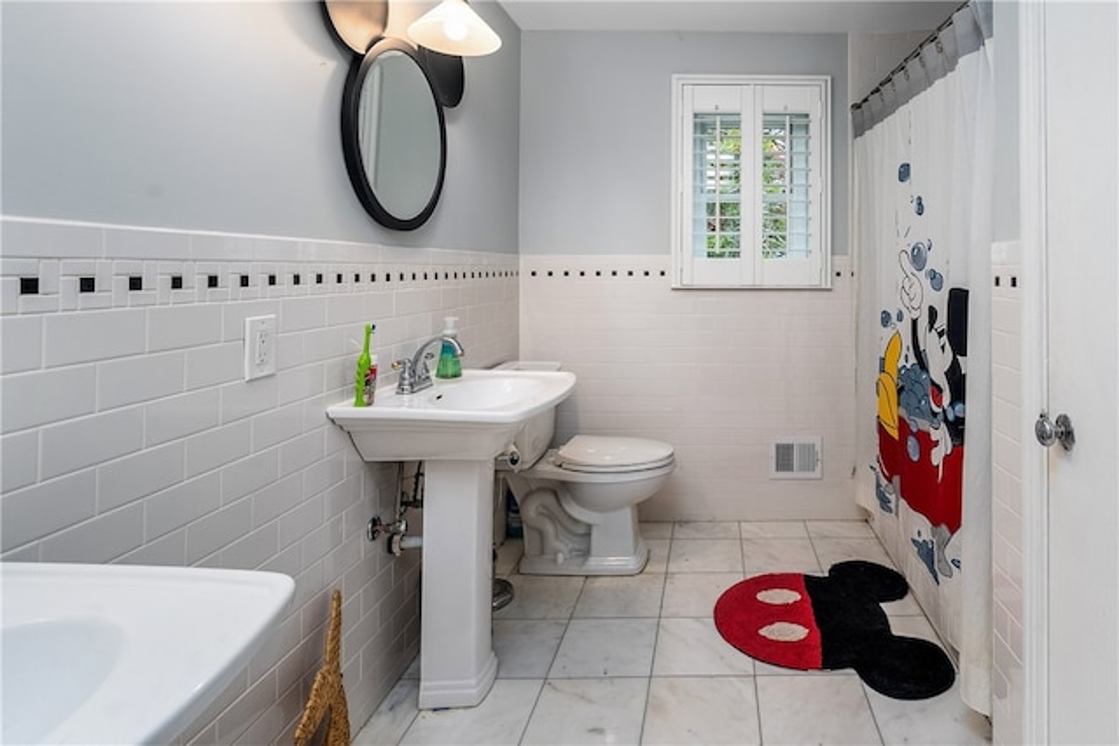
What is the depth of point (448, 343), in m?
2.010
